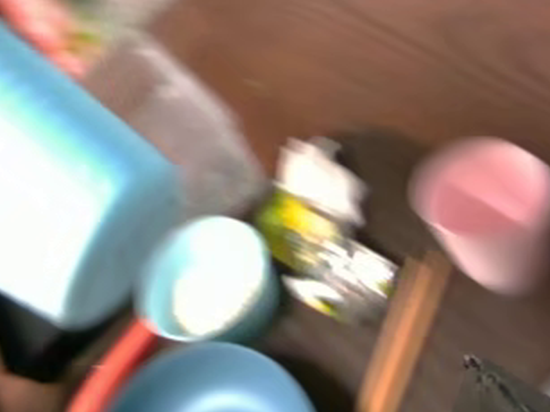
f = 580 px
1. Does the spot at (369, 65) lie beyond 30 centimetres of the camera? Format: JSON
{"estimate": true}
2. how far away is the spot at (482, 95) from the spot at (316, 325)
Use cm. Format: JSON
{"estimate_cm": 26.2}
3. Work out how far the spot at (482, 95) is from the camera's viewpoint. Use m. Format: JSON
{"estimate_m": 0.553}
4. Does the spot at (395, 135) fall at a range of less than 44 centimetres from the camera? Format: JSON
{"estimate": false}
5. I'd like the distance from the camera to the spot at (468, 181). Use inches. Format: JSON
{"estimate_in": 16.4}
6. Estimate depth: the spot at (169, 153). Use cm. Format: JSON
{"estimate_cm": 69.4}
